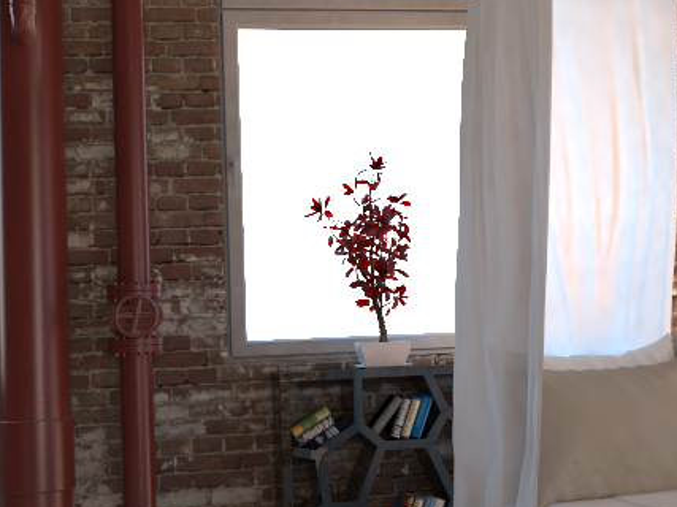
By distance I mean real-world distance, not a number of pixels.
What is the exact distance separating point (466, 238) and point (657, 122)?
0.76 m

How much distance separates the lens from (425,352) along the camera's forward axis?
563 centimetres

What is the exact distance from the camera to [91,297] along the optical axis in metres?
5.36

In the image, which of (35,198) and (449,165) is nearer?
(35,198)

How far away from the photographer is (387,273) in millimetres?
5242

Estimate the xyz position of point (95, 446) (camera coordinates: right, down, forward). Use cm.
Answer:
(-90, 72, 532)

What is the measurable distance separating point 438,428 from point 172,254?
122 centimetres

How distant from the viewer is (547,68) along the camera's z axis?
3533 millimetres

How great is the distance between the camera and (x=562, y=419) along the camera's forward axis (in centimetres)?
398

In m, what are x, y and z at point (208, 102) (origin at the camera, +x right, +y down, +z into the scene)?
(-0.50, -0.59, 5.47)

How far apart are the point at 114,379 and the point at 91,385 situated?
0.30ft

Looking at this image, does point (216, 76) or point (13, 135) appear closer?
point (13, 135)

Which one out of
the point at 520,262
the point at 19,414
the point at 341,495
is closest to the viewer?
the point at 520,262

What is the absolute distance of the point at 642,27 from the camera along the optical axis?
4.39 m

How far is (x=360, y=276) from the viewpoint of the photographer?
5323 mm

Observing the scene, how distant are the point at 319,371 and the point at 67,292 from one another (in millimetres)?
957

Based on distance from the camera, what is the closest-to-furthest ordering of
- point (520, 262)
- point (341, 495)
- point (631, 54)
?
point (520, 262) → point (631, 54) → point (341, 495)

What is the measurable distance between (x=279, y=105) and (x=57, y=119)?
92cm

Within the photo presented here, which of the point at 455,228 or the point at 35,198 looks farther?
the point at 455,228

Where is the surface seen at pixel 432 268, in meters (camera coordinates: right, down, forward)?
(0.38, 0.06, 5.65)

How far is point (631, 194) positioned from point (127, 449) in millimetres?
2049

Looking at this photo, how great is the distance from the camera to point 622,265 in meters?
4.30

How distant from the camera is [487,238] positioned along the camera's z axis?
4.02 m
